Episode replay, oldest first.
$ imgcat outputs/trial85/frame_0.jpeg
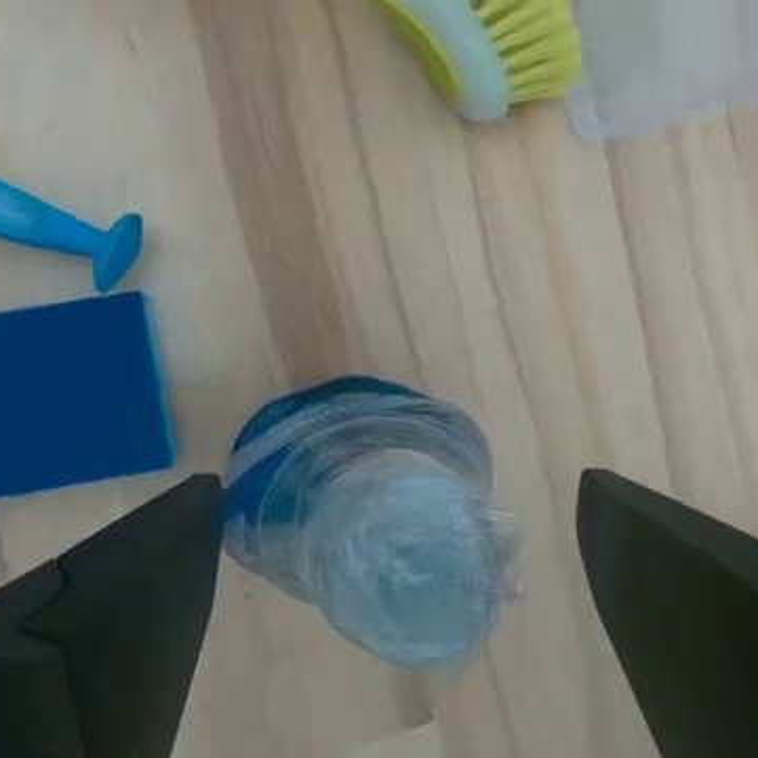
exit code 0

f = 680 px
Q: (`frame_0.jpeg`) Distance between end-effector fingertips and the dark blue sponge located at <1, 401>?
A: 0.177m.
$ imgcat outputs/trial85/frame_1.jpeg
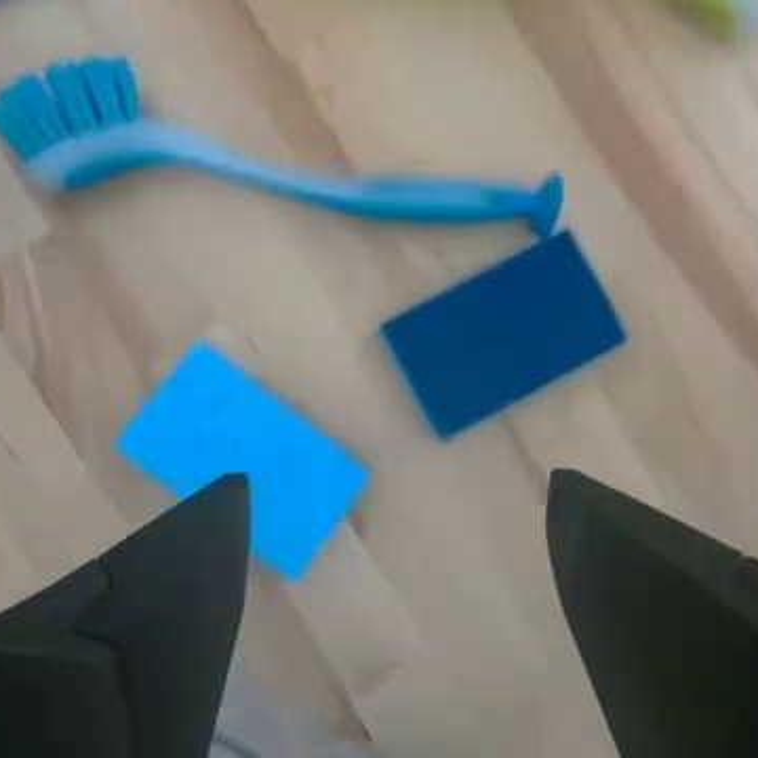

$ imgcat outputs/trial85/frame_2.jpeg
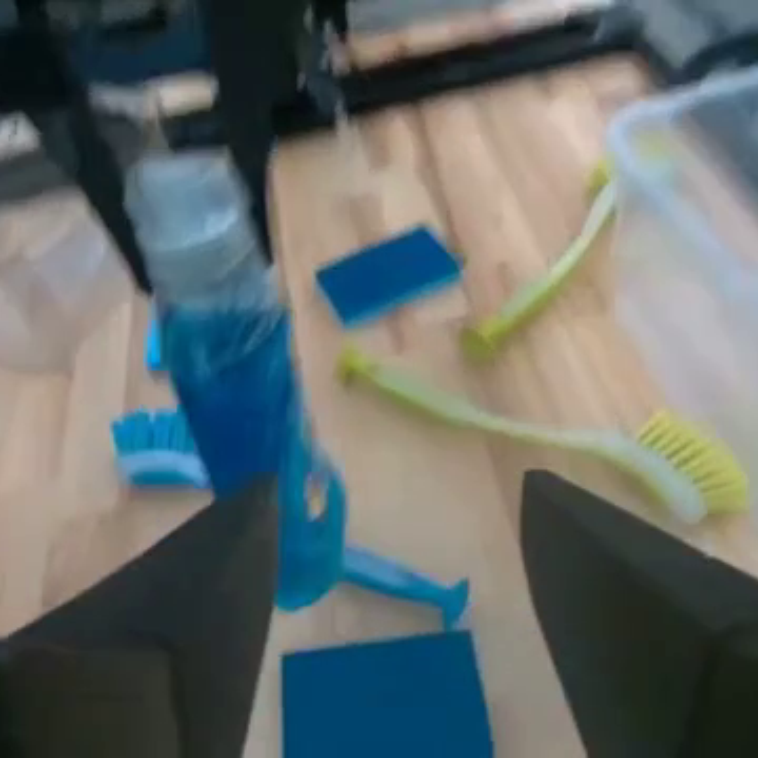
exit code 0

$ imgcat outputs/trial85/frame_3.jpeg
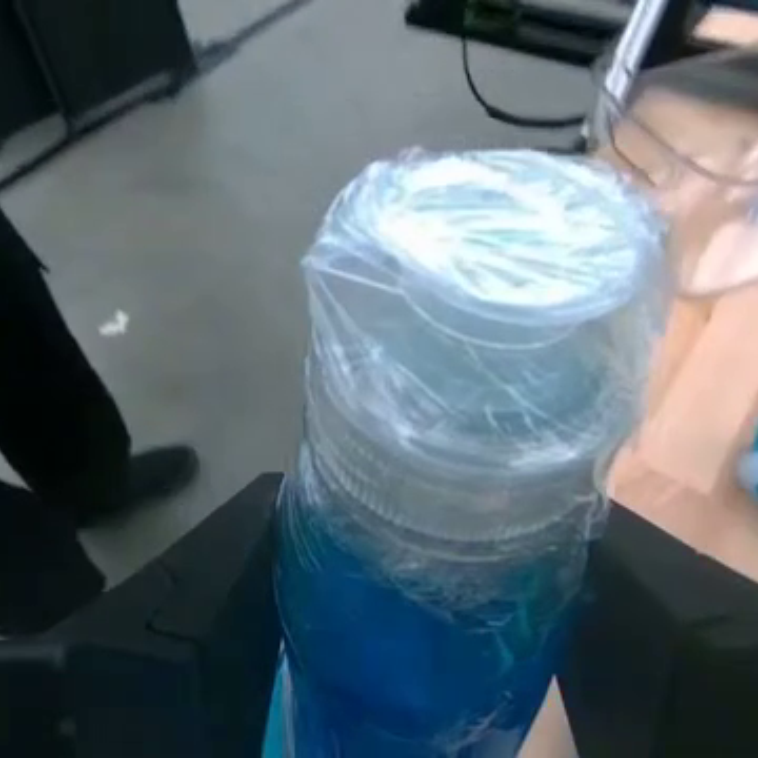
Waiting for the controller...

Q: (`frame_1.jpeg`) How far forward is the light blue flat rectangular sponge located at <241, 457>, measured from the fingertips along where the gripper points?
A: 0.186m.
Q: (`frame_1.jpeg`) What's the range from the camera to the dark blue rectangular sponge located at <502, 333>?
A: 0.325m.
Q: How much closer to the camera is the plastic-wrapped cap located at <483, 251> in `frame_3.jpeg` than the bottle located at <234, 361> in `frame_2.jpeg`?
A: 0.122m.
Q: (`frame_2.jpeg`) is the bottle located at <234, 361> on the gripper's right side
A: Nope.
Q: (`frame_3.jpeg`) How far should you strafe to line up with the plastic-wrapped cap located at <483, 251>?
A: Right by 0.005m.
